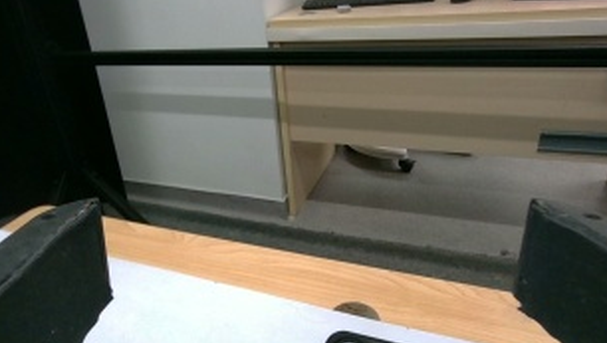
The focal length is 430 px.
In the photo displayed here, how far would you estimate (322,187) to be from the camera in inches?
76.44

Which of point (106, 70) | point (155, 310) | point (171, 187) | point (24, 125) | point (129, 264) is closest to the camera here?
point (155, 310)

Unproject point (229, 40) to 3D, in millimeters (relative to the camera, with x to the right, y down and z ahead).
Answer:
(-249, -433, 1426)

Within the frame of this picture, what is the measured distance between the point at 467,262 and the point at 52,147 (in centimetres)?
149.8

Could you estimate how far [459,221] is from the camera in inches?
64.72

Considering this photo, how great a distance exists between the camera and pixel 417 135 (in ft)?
4.668

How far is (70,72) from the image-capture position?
4.616ft

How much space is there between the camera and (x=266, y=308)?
1.374ft

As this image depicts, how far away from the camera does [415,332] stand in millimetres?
385

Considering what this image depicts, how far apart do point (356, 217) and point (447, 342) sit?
1.342 m

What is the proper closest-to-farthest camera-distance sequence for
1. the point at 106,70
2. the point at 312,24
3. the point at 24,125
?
the point at 312,24 → the point at 24,125 → the point at 106,70

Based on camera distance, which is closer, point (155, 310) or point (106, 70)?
point (155, 310)

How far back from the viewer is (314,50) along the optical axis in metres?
1.056

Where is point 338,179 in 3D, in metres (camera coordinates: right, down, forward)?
(0.154, 0.038, 1.996)

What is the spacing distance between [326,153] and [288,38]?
30.62 inches

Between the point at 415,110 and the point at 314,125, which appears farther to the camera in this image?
the point at 314,125

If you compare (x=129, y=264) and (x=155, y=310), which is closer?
(x=155, y=310)

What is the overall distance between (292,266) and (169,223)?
1.368 metres

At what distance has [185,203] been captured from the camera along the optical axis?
6.182 ft

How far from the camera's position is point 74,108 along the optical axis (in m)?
1.476

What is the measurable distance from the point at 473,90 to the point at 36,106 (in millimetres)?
1428

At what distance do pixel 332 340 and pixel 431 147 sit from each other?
1.240 m

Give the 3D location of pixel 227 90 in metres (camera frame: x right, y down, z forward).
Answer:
(-0.276, -0.291, 1.541)
